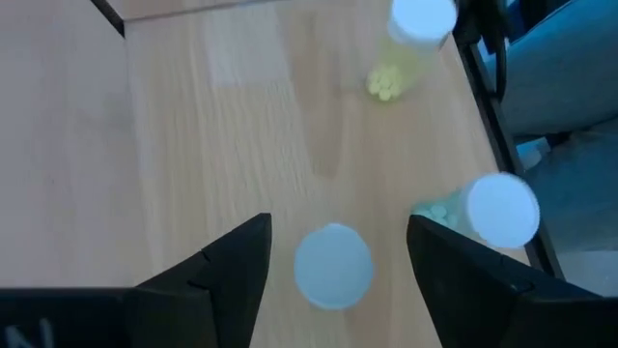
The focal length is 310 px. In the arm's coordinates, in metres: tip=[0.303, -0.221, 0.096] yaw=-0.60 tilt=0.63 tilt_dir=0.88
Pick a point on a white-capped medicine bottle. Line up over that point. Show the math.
White-capped medicine bottle: at (333, 268)
Where the gripper would land: (340, 231)
Gap right in the picture ≈ -0.003 m
Gap up in the picture ≈ -0.013 m
Picture right, in the arm's axes = (cos(yaw), sin(yaw)) = (cos(-0.60), sin(-0.60)) = (0.825, -0.565)
Picture up, in the arm's axes = (-sin(yaw), cos(yaw)) = (0.565, 0.825)
Move = gap right · picture right + gap up · picture up = -0.003 · (0.825, -0.565) + (-0.013) · (0.565, 0.825) = (-0.010, -0.009) m
New position = tip + move = (0.303, -0.221) + (-0.010, -0.009) = (0.293, -0.230) m
Length of the move = √((-0.010)² + (-0.009)²) = 0.013 m
Lined up to begin with (within 0.02 m)? 0.013 < 0.02, so yes
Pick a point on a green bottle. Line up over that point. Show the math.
Green bottle: at (492, 211)
Where the gripper would land: (340, 231)
Gap right in the picture ≈ 0.053 m
Gap up in the picture ≈ 0.006 m
Picture right, in the arm's axes = (cos(yaw), sin(yaw)) = (cos(-0.60), sin(-0.60)) = (0.825, -0.565)
Picture up, in the arm's axes = (-sin(yaw), cos(yaw)) = (0.565, 0.825)
Move = gap right · picture right + gap up · picture up = 0.053 · (0.825, -0.565) + 0.006 · (0.565, 0.825) = (0.047, -0.025) m
New position = tip + move = (0.303, -0.221) + (0.047, -0.025) = (0.350, -0.246) m
Length of the move = √(0.047² + (-0.025)²) = 0.053 m
Lined up to begin with (within 0.02 m)? 0.053 ≥ 0.02, so no
